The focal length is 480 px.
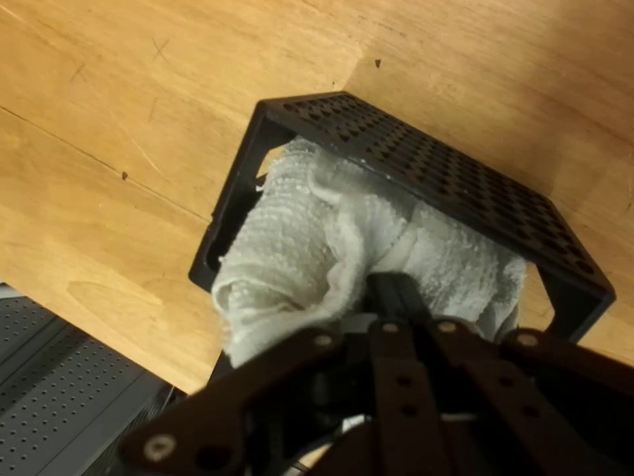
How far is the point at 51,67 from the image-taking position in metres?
0.338

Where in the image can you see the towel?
[286,258]

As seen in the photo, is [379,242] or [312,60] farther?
[312,60]

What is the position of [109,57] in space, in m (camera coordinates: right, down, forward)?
(-0.139, -0.121, 0.323)

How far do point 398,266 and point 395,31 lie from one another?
16.3cm

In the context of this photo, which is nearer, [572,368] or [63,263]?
[572,368]

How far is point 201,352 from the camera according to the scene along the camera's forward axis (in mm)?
377

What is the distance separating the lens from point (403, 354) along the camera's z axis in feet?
0.375

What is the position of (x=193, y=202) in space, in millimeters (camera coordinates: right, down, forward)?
(-87, -25, 338)

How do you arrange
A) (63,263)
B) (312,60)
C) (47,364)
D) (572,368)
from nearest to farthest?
(572,368) → (312,60) → (63,263) → (47,364)

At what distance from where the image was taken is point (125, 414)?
1.046 meters

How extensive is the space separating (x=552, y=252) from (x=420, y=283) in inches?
1.78

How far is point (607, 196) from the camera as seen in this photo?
266mm

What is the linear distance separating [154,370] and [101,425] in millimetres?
730

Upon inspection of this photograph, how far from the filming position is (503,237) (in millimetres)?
162

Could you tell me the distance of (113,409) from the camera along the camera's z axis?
1033 millimetres

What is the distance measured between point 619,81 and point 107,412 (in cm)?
107.7

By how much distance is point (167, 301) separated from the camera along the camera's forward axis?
0.371 metres
